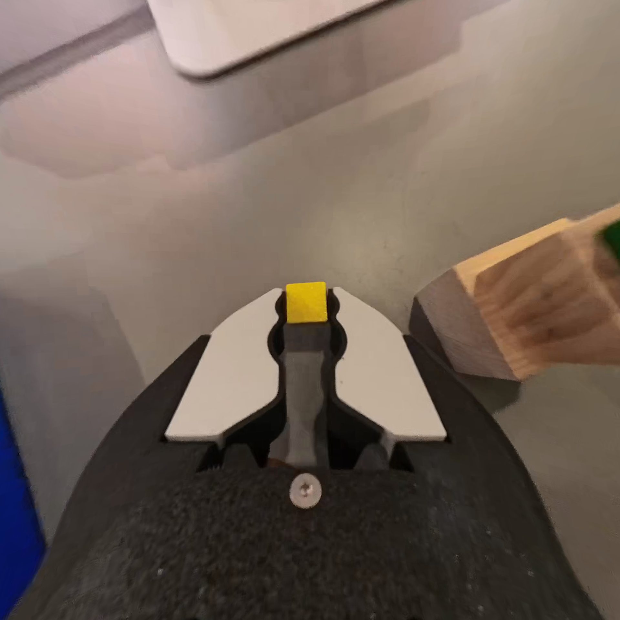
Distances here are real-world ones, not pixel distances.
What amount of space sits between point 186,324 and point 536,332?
17.5 cm

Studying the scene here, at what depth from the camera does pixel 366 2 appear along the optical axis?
189mm

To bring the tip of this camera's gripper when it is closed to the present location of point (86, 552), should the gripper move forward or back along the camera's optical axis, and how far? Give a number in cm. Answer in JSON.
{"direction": "back", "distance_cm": 9.9}

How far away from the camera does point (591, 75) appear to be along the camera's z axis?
171 mm

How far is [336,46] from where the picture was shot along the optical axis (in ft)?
0.627

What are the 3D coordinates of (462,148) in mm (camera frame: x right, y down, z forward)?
(100, -106, 170)

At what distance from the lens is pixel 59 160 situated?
19.5 cm

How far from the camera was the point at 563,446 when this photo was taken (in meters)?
0.137

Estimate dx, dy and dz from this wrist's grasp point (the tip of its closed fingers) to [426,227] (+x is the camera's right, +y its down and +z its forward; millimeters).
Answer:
(74, -42, 20)

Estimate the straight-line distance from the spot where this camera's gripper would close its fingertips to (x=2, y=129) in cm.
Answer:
28.0

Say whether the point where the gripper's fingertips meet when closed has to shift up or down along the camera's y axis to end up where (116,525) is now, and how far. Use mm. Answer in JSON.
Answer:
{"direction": "down", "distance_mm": 48}

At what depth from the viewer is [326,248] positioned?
167 millimetres

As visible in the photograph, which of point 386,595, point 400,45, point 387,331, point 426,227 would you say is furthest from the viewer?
point 400,45

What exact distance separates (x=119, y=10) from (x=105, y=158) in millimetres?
137

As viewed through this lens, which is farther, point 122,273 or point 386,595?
point 122,273

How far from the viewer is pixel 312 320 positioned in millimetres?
127

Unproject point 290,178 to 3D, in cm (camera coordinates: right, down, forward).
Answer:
(-1.3, -8.9, 17.7)

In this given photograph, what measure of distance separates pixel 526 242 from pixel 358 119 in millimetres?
139

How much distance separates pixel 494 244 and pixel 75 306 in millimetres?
272

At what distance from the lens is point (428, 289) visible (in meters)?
0.140

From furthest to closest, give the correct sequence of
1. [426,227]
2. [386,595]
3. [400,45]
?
[400,45]
[426,227]
[386,595]

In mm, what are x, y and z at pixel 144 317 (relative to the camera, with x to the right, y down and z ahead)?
(-108, 5, 169)

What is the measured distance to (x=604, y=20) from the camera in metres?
0.176

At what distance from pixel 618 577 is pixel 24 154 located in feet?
1.468

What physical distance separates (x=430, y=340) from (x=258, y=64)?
23.3 centimetres

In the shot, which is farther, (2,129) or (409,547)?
(2,129)

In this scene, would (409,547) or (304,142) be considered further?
(304,142)
